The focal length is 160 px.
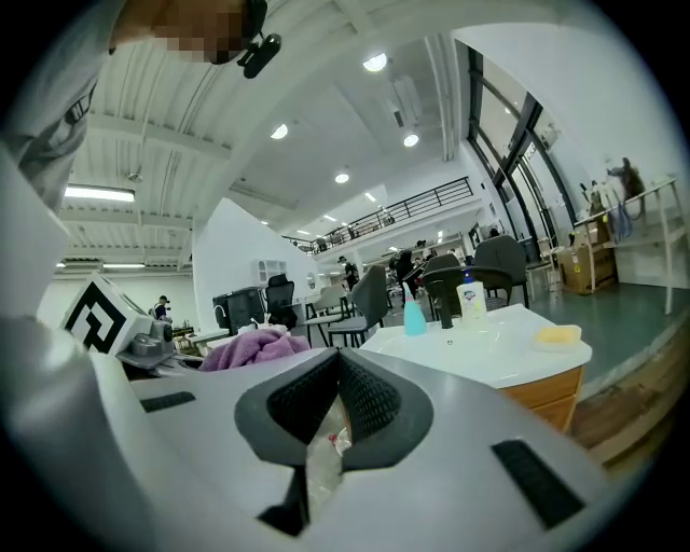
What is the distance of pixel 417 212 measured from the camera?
5475 millimetres

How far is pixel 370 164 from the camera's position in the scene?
16.840ft

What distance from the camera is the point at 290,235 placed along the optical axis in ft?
21.98

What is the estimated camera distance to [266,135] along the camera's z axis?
1292 millimetres

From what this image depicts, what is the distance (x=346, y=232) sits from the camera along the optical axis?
22.922ft

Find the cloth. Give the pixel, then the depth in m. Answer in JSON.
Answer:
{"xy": [254, 347], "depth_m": 0.144}

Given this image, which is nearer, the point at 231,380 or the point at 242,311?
the point at 231,380

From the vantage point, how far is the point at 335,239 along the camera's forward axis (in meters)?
7.10

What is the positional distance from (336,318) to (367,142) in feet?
17.08

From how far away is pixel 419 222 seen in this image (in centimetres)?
537.9

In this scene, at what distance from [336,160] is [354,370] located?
5978 mm

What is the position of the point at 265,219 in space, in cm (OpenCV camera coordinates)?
(-303.7, -205.4, 592.4)

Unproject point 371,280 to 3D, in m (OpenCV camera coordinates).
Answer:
(0.188, 0.062, 1.049)

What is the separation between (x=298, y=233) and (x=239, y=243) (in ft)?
11.88

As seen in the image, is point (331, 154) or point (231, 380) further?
point (331, 154)

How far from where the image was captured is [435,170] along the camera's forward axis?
494.8 cm

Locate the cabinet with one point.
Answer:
(544, 401)

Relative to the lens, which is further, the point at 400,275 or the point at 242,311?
the point at 400,275

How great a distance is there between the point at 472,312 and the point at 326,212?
6.84 metres
